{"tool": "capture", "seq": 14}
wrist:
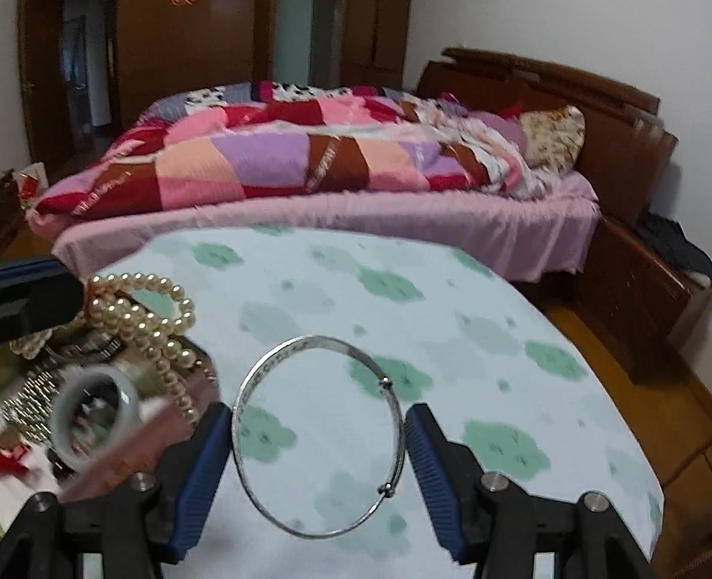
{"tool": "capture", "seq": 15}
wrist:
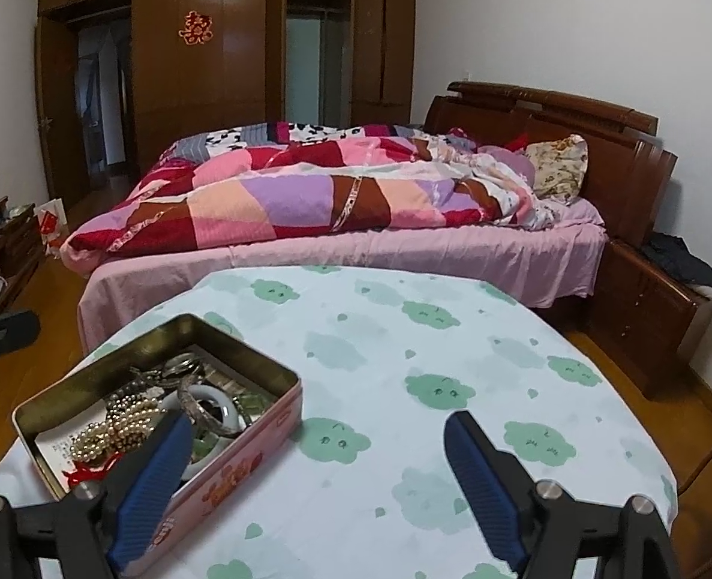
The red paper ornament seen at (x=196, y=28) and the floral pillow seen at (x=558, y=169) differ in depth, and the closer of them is the floral pillow.
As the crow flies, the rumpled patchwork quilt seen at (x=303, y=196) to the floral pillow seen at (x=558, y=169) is 1.2 m.
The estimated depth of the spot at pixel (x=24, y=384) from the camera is 0.9 m.
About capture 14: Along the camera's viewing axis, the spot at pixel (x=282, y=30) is 3.1 m out.
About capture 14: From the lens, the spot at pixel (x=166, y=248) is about 0.4 m away.
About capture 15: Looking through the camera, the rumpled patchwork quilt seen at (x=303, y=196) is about 1.0 m away.
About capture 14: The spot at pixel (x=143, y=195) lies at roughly 0.8 m from the camera.
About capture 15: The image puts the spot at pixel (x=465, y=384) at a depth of 0.3 m.
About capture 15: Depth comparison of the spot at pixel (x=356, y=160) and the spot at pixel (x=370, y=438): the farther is the spot at pixel (x=356, y=160).
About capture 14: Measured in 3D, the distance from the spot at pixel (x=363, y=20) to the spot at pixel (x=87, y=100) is 3.3 m.
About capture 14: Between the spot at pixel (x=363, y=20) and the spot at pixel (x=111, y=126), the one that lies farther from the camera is the spot at pixel (x=111, y=126).
